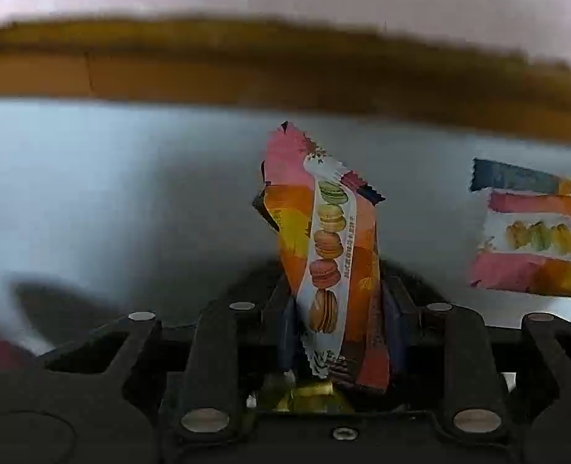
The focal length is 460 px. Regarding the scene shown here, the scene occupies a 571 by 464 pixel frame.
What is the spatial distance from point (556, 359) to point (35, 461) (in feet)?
0.282

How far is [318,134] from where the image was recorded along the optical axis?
29.2cm

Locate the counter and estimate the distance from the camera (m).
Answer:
(285, 57), 0.208 m

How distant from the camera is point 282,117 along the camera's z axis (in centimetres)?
27.8

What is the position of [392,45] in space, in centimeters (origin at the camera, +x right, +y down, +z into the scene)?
(4.8, -8.5, 19.5)

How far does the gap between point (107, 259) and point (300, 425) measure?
0.386 meters

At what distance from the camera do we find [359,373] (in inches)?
5.17

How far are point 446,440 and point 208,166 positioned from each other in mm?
277

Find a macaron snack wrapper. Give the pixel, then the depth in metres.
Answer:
(329, 255), 0.136 metres

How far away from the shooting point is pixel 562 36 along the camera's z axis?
219mm

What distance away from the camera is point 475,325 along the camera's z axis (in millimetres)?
90

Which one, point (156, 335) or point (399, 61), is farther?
point (399, 61)

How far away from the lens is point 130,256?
0.408 meters

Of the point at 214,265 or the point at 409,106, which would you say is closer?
the point at 409,106

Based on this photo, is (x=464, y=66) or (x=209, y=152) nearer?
(x=464, y=66)

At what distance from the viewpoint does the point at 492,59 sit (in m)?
0.201

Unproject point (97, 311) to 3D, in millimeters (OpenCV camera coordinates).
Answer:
(-219, 96, 503)

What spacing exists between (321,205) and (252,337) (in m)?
0.055

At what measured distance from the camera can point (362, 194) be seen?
0.469ft
